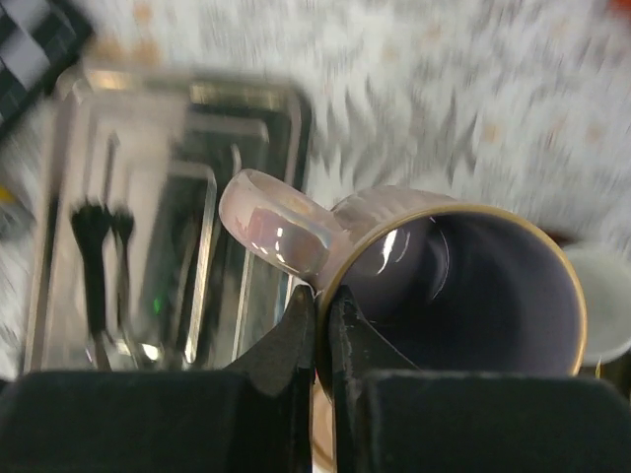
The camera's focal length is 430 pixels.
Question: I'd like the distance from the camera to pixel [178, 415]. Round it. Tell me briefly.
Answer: It's roughly 3 cm from the lens.

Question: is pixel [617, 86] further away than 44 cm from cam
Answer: Nope.

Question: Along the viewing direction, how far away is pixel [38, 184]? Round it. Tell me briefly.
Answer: 42 cm from the camera.

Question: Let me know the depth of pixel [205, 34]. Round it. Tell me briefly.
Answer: About 39 cm from the camera.

